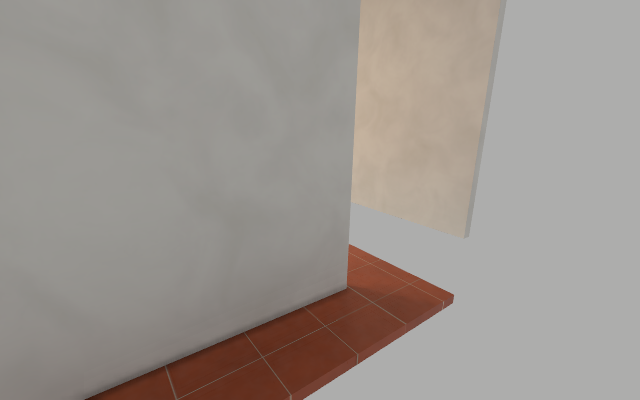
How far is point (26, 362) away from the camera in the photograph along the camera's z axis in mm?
837

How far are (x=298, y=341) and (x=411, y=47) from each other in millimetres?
2347

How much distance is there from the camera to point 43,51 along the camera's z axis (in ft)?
2.38

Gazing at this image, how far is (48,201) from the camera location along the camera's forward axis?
79.0 cm

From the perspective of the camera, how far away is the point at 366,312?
55.41 inches

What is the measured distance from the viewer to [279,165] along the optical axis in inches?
46.83

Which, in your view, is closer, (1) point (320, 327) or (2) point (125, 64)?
(2) point (125, 64)

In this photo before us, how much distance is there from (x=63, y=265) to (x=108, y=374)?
40.6 cm

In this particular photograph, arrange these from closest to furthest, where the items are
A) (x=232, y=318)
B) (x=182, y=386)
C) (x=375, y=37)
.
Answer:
(x=182, y=386) < (x=232, y=318) < (x=375, y=37)

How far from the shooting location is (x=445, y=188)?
238.6 centimetres

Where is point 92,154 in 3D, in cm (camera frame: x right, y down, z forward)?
(-62.4, -12.5, 82.5)

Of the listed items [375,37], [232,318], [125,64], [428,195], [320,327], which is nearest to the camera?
[125,64]

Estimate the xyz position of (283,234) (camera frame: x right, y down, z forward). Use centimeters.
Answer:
(-15.5, 14.6, 127.5)

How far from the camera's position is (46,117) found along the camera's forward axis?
0.75 metres

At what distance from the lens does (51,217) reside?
2.628 feet

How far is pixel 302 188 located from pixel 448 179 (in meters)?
1.53

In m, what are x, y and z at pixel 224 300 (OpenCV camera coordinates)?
(-0.372, 0.392, 1.172)

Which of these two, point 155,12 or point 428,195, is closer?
point 155,12

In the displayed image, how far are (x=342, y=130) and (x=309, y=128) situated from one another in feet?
0.60

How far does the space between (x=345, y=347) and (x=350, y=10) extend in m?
1.36

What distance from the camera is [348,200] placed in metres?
1.47

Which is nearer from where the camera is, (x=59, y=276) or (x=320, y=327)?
(x=59, y=276)

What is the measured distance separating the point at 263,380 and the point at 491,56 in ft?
7.45
